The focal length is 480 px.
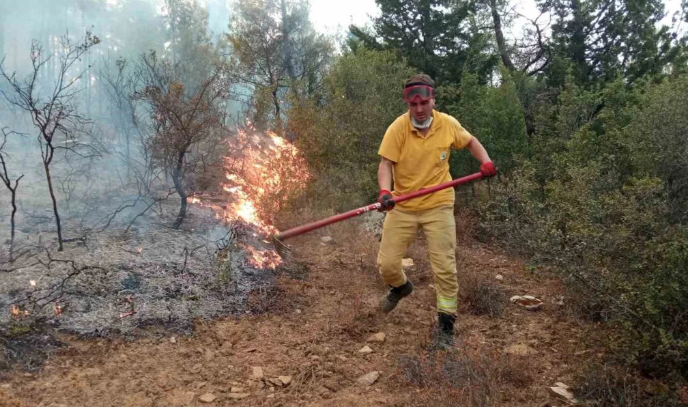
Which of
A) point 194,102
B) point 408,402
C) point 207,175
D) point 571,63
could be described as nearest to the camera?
point 408,402

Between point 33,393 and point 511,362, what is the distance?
10.1ft

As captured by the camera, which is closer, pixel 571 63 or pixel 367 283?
pixel 367 283

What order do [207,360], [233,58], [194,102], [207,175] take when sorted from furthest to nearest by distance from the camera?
[233,58]
[207,175]
[194,102]
[207,360]

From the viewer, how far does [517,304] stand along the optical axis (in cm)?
465

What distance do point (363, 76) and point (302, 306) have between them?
272 inches

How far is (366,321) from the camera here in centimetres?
417

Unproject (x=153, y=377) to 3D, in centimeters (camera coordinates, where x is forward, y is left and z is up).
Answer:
(323, 129, -118)

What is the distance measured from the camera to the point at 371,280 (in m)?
5.25

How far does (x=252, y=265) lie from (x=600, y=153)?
5365 millimetres

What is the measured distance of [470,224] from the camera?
7.64 m

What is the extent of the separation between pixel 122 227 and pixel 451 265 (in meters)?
4.01

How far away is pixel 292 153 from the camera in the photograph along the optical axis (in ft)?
27.8

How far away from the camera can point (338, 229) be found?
284 inches

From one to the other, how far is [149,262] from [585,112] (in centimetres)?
773

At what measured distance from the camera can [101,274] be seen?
174 inches

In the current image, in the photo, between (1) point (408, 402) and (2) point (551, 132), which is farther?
(2) point (551, 132)

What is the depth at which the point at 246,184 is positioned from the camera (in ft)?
24.3

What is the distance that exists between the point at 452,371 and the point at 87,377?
2402mm

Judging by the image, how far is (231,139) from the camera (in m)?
9.26

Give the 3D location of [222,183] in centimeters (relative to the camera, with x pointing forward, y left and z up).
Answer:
(835, 211, 35)

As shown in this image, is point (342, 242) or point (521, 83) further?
point (521, 83)

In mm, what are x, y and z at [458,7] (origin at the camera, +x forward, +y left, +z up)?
(13552, -3227, 5540)
